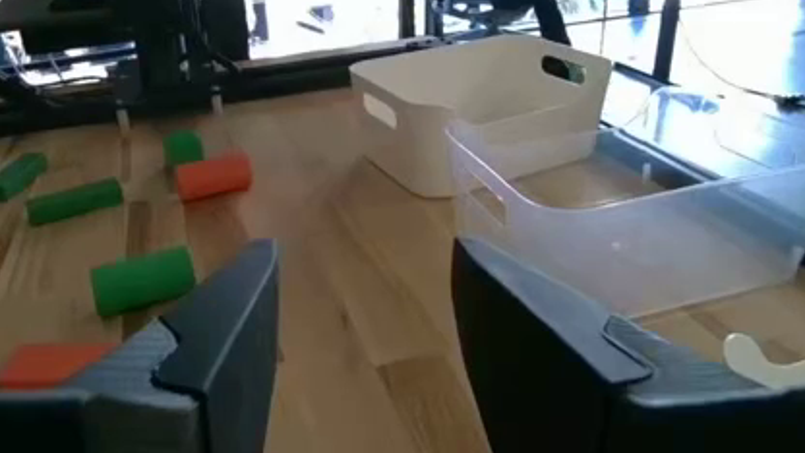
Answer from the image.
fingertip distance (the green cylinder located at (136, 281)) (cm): 31
